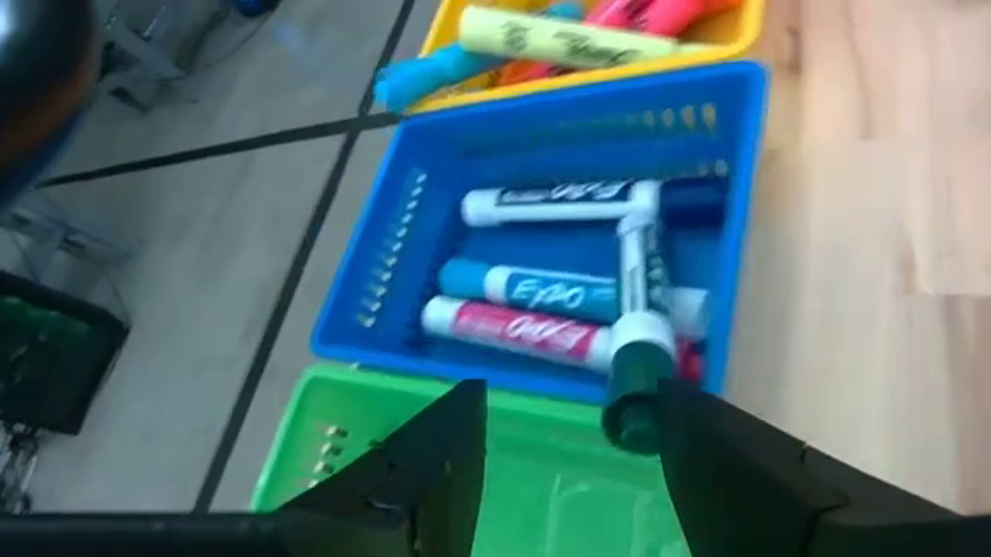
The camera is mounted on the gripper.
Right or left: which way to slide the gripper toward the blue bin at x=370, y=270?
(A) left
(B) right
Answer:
A
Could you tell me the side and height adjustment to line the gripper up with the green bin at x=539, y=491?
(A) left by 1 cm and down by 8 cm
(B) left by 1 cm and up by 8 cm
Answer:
A
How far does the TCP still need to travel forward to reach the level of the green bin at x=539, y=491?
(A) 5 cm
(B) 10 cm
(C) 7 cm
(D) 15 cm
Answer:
C
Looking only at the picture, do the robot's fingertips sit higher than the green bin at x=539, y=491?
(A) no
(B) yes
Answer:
B
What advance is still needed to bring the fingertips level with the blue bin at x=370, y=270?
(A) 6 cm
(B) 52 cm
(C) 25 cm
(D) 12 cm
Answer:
D
